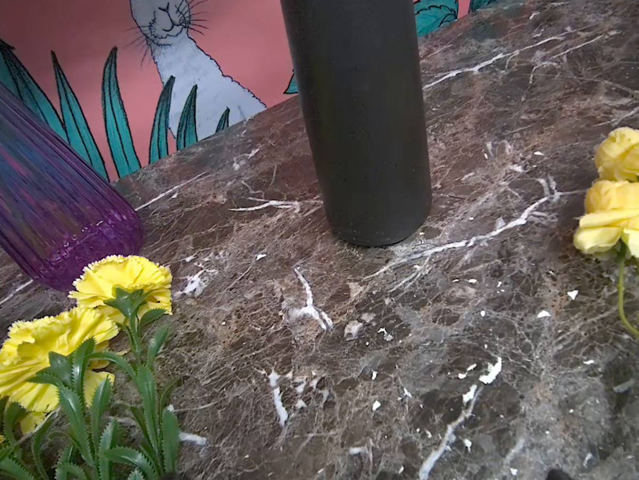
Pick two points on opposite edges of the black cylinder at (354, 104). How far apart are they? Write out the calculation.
Real span ≈ 8.3 cm
Opposite edges: (302, 110), (422, 97)
Span in pixels = √((422 - 302)² + (110 - 97)²) = 121 px
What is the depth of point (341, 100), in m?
0.23
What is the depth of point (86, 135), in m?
0.46
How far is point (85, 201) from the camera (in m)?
0.32
